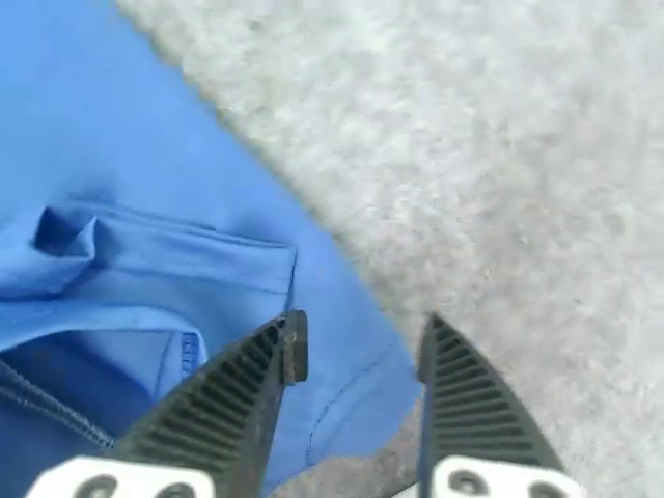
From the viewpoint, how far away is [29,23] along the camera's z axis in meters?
0.153

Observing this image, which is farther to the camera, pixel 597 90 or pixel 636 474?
pixel 636 474

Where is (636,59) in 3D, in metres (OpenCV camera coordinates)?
(0.133, -0.079, 0.203)

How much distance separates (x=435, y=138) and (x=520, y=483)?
144 mm

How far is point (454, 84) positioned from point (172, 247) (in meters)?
0.126

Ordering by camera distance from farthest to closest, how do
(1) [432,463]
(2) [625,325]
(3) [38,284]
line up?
(2) [625,325] > (3) [38,284] > (1) [432,463]

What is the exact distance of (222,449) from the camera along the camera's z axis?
3.23 inches

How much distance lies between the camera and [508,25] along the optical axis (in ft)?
0.616

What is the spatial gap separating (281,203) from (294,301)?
0.123 ft

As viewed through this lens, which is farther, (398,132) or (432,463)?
(398,132)

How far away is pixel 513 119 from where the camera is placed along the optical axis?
19.7 cm

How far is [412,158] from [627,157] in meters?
0.102

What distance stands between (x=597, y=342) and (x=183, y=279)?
19.9 centimetres

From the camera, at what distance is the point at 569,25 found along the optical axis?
193 mm

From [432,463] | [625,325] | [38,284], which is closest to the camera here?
[432,463]

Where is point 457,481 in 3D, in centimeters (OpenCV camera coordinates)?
(2.0, 3.7, 7.4)

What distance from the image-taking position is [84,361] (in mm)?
166

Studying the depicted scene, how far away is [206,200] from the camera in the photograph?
0.172m

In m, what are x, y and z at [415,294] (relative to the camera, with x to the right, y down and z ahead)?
(0.039, 0.022, 0.207)

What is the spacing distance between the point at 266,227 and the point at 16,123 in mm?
90

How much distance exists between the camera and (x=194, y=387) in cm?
9.4

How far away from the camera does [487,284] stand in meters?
0.213
